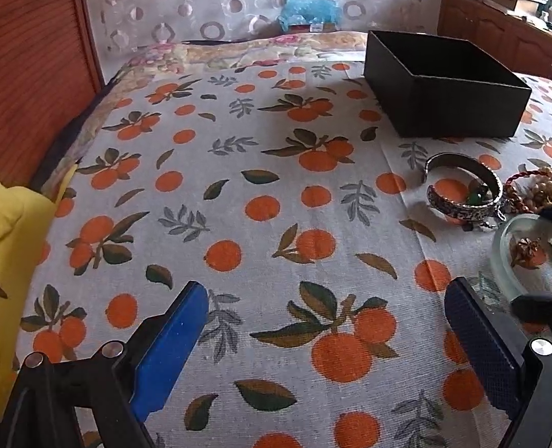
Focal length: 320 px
Say whether the spot at pixel <439, 113> sits closer to the lens than the spot at pixel <159, 110> does.

Yes

distance camera the spot at pixel <449, 309>

0.10 meters

Camera-to-spot at pixel <319, 44> range?

1.15 meters

